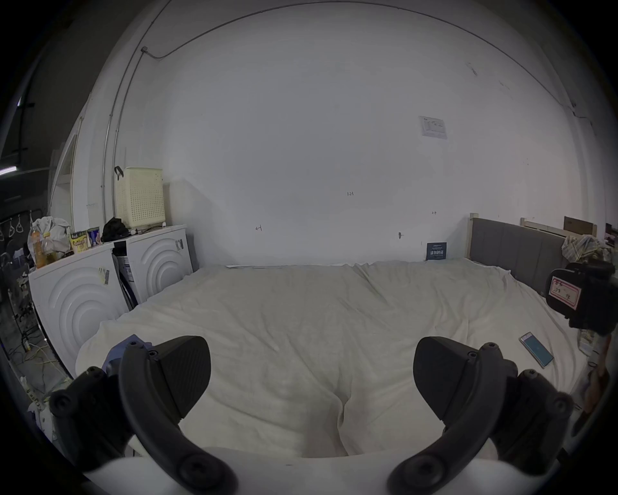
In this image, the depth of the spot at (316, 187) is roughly 115.5 cm.
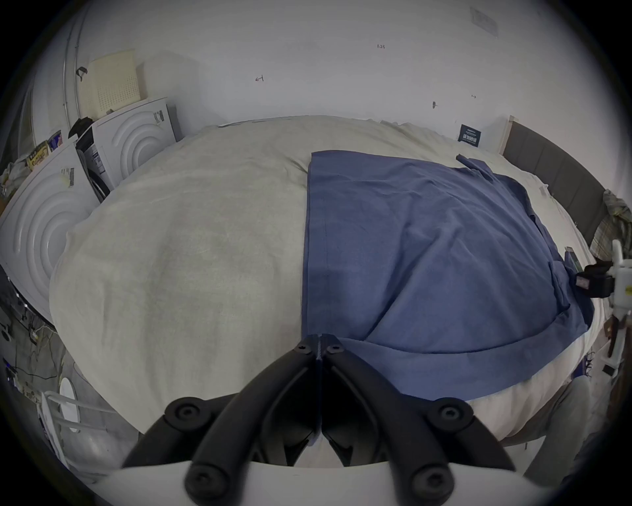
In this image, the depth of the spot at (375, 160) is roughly 35.3 cm.
